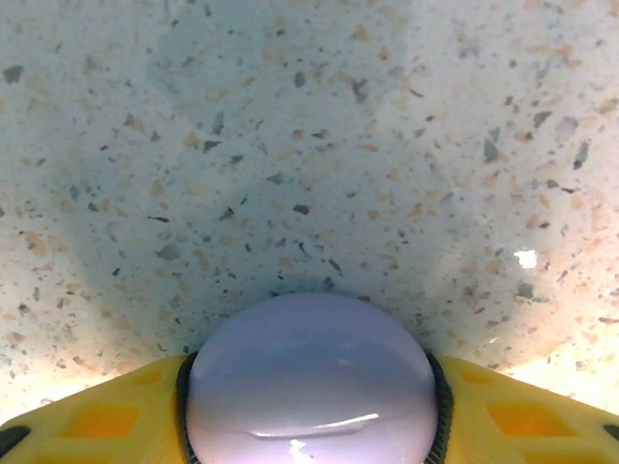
The point at (160, 105) or the point at (587, 355), which one's closer? Answer: Of the point at (587, 355) and the point at (160, 105), nearest the camera position is the point at (160, 105).
For this image, determine the depth of the point at (270, 349). Answer: Relative to the camera, the point at (270, 349) sits at a depth of 7.2 centimeters.
How far apart, point to point, are the point at (564, 244) and the point at (310, 186)? Answer: A string stretched from the point at (564, 244) to the point at (310, 186) would measure 5.1 centimeters.
Not the pixel distance, the real one: how far is the point at (466, 237) from the point at (270, 349)? Answer: The point at (466, 237) and the point at (270, 349) are 4.2 centimeters apart.
does the point at (564, 244) exceed 10 centimeters in distance from the camera Answer: No.
